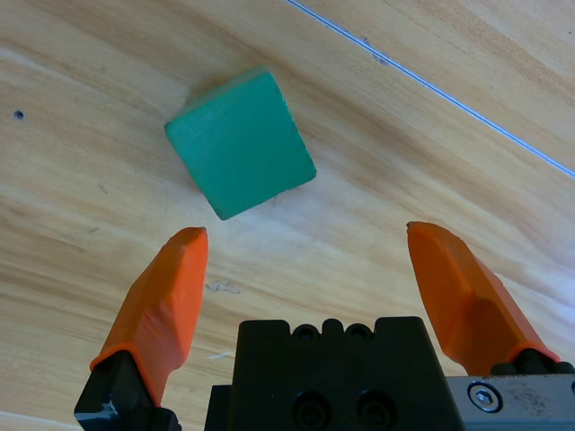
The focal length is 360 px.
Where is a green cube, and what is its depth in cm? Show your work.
Location: (240, 144)
Edge pixels: (189, 170), (293, 118)
Apparent size = sqrt((293 - 189)^2 + (170 - 118)^2) = 116 px
Physical size ≈ 4.0 cm
Distance = focal length * physical size / apparent size = 360 * 4.0 / 116 = 12.4 cm
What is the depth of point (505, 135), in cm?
17.2
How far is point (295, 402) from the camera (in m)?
0.064
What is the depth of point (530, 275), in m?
0.214
